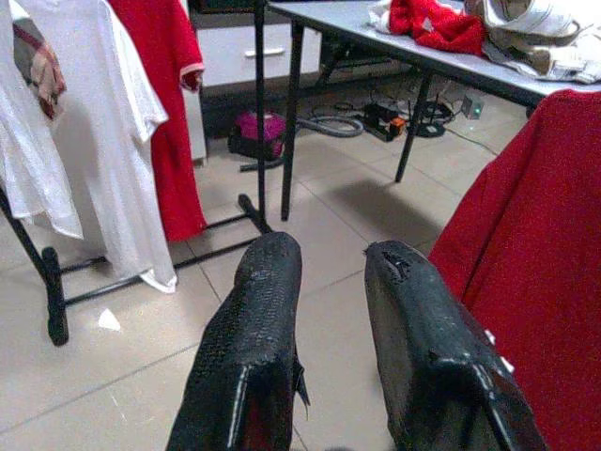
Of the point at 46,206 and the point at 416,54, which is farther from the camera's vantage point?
the point at 46,206

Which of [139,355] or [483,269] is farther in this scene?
[139,355]

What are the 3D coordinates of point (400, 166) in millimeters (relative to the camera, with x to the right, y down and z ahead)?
(386, -231, 1509)

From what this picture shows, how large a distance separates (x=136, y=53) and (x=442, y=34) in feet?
1.836

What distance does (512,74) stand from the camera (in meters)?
0.580

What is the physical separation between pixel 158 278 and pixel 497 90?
2.969 feet

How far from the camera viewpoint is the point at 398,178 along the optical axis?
153.8 centimetres

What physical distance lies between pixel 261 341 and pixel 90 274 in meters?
1.194

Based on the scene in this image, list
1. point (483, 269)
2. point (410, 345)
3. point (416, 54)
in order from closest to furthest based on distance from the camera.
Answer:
point (410, 345), point (483, 269), point (416, 54)

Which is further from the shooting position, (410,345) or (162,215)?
(162,215)

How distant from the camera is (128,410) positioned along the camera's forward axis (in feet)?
2.679

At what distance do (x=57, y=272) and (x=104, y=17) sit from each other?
70.9cm

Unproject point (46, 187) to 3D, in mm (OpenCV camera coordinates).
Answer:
(-546, -80, 805)

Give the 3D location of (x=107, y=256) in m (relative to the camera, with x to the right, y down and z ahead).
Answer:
(-0.543, 0.088, 1.052)

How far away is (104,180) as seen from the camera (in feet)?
2.875

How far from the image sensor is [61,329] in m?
0.914

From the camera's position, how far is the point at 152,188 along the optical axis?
882mm

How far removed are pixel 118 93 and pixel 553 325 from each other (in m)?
0.781

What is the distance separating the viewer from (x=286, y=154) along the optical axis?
1189 millimetres

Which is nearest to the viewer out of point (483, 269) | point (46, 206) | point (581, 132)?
point (581, 132)

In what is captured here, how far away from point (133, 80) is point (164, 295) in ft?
1.877

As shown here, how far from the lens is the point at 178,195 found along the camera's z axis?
3.097 ft

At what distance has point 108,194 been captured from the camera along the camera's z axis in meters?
0.897
